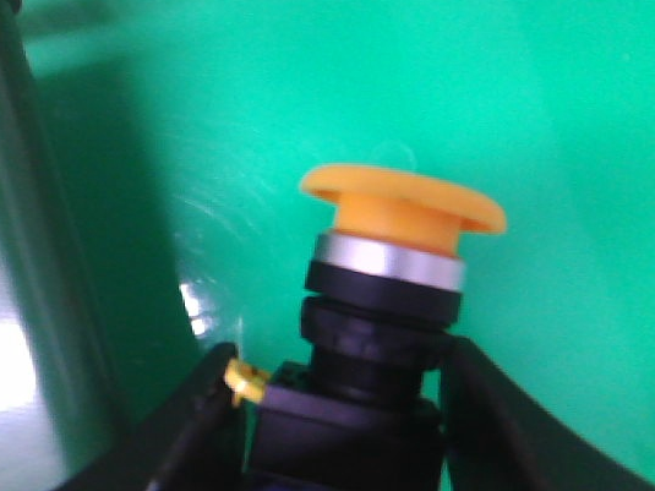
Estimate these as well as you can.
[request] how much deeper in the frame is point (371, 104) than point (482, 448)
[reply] 112 mm farther.
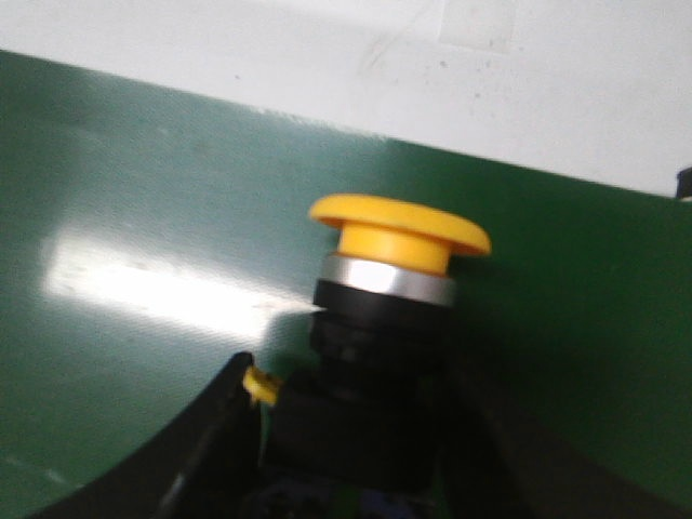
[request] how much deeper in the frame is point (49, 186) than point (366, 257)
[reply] 45 mm farther.
